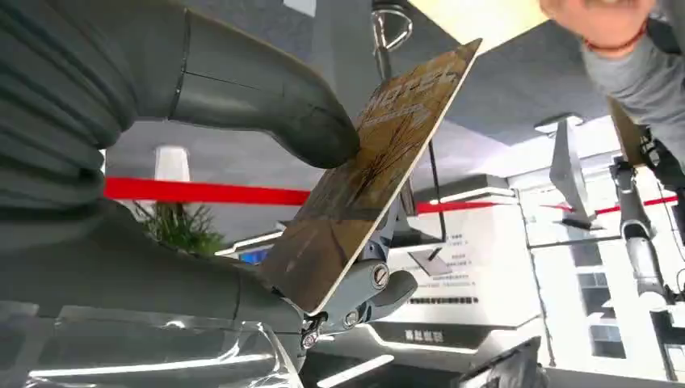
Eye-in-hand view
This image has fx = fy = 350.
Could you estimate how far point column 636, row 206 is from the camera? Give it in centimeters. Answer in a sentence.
Point column 636, row 206 sits 156.7 cm from the camera.

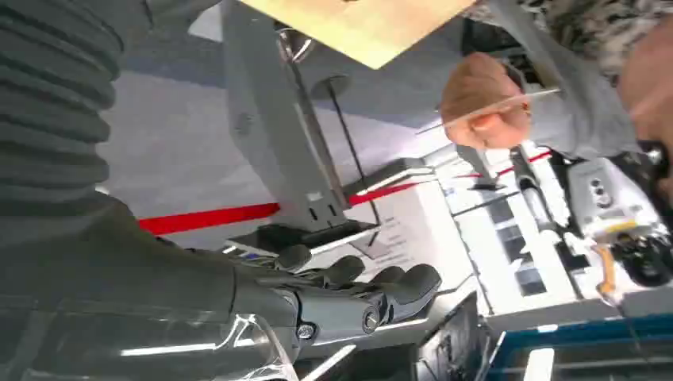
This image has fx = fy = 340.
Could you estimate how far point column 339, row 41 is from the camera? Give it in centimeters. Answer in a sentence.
Point column 339, row 41 sits 59.7 cm from the camera.

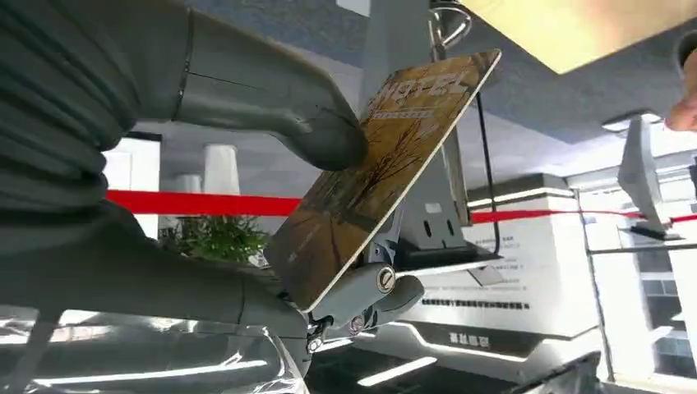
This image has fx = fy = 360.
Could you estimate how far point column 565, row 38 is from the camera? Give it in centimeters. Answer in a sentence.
Point column 565, row 38 sits 46.4 cm from the camera.

